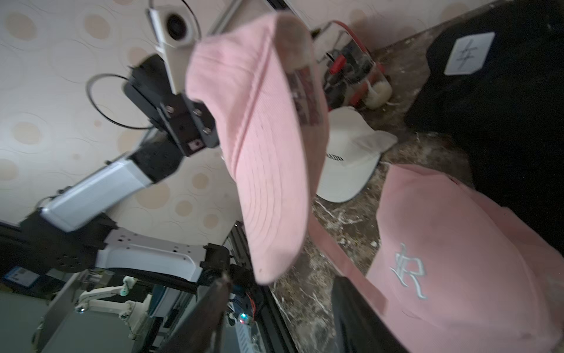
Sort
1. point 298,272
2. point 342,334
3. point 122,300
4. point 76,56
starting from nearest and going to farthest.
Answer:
1. point 342,334
2. point 298,272
3. point 76,56
4. point 122,300

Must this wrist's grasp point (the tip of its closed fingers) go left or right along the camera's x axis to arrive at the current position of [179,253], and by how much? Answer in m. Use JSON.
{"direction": "left", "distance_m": 0.227}

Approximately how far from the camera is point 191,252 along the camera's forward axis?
17.99 inches

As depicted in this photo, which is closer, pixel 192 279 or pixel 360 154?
pixel 360 154

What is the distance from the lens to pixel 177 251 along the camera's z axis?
440 mm

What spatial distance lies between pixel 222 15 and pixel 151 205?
64.2 cm

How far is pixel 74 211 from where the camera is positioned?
1.053 feet

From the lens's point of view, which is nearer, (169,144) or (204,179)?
(169,144)

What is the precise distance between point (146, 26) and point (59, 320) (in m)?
0.984

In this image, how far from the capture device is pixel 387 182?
287 millimetres

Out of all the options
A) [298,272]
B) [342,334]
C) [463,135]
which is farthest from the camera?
[298,272]

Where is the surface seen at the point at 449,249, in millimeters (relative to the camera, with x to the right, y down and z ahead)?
(154, 63, 180)

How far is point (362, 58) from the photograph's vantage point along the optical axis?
1.412 ft

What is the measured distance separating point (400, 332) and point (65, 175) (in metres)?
0.868

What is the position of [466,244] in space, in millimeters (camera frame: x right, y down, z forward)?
(164, 56, 174)

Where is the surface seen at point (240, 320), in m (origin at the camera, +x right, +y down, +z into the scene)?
(-0.095, 0.318, 0.463)

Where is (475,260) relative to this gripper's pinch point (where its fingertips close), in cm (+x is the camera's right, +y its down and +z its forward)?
(16.5, 1.7, 7.2)

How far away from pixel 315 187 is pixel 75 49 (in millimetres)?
802

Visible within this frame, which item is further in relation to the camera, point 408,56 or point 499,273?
point 408,56

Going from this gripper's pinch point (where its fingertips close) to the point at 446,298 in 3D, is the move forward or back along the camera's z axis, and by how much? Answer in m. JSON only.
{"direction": "forward", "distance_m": 0.083}

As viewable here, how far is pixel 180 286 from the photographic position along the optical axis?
0.764 meters

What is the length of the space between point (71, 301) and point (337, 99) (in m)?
1.161

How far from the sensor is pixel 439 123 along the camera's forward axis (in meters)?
0.311

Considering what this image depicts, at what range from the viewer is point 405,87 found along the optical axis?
448mm

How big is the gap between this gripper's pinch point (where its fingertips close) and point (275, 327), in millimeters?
390

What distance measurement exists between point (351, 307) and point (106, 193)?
399 mm

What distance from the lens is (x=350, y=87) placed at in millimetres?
515
